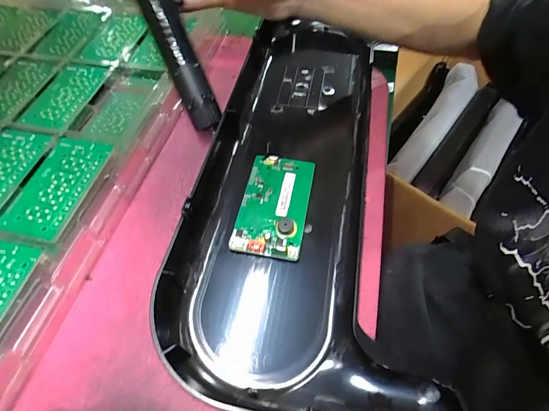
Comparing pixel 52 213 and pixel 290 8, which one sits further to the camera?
pixel 290 8

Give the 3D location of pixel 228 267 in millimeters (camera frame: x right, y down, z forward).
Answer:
(-39, 53, 288)

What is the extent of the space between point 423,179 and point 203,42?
0.550 metres

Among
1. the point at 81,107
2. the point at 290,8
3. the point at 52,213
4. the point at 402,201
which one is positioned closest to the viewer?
the point at 52,213

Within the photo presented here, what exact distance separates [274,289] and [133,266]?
122 mm

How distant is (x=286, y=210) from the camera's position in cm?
30.7

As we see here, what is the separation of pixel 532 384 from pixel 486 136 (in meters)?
0.658

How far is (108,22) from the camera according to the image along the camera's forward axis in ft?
1.522

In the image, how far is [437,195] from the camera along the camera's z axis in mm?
735

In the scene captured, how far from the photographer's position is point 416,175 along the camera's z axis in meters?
0.754

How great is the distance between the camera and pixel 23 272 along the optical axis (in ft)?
0.859

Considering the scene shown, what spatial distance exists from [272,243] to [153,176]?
0.148m

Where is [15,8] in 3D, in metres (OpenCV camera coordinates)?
(-0.391, -0.299, 0.512)

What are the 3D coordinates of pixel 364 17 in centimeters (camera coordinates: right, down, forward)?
(9.4, -19.7, 35.5)

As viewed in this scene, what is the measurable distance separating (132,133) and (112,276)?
15.7 cm

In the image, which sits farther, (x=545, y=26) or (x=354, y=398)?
(x=545, y=26)

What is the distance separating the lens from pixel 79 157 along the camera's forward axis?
32.7 cm

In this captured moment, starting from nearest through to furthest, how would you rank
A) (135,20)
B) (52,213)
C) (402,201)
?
(52,213) → (135,20) → (402,201)

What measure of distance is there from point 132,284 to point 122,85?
253 millimetres

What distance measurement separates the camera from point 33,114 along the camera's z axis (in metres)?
0.370

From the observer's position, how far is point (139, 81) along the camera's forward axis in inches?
16.25

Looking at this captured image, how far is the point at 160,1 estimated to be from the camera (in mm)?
317
